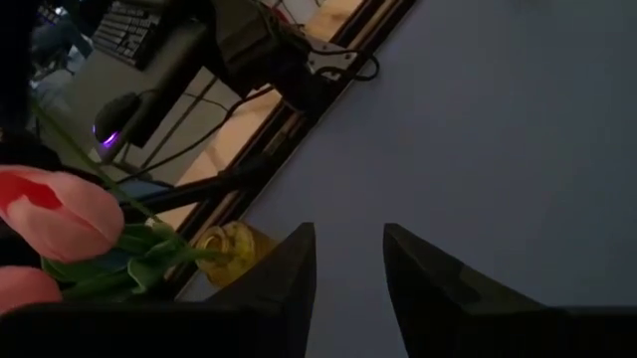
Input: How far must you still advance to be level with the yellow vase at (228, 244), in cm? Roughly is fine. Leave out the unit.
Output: 20
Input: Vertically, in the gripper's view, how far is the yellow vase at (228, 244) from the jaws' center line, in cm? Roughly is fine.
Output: 12 down
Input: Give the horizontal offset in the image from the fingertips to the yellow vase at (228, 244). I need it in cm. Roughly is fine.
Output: 11 left
